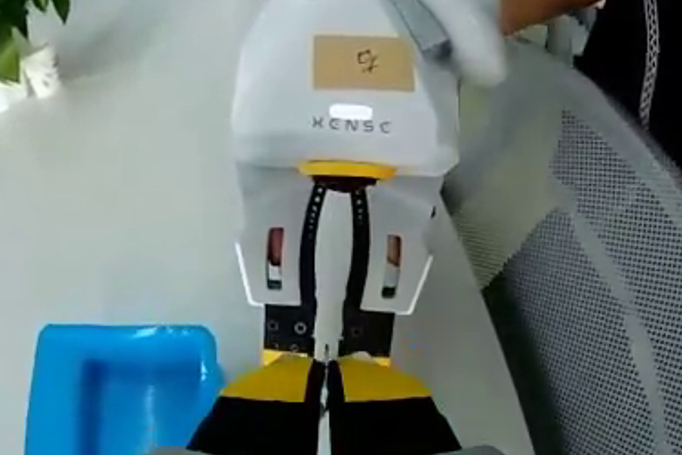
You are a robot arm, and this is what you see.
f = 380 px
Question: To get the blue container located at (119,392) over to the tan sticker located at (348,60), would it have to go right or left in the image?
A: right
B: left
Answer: A

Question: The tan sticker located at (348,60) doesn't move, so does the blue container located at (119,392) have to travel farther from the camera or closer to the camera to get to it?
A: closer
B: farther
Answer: A

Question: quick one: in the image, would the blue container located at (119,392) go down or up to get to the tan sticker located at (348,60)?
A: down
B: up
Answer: B

